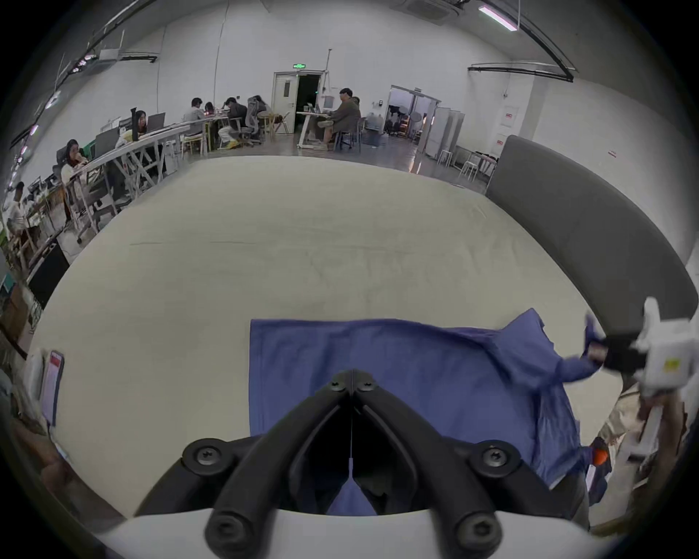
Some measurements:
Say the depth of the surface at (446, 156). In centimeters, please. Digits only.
507.4
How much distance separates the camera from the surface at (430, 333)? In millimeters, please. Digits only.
320
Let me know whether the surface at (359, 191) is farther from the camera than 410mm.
Yes
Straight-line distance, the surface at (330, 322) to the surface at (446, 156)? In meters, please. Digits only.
6.747
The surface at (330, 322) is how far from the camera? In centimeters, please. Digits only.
31.0
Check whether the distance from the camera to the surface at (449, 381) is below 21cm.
No
